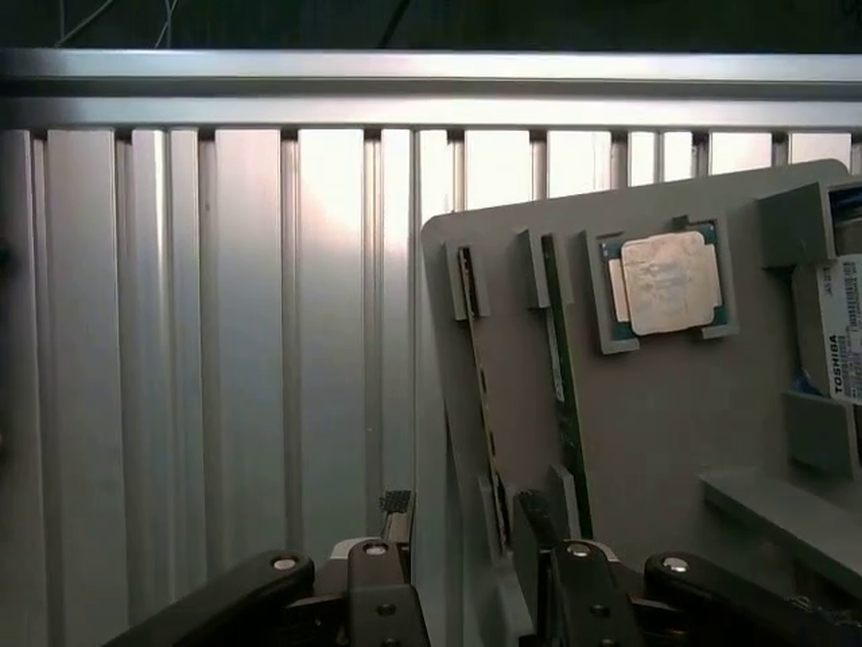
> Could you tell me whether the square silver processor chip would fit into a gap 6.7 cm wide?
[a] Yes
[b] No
a
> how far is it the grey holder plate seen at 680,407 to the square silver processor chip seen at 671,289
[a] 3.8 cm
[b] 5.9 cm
b
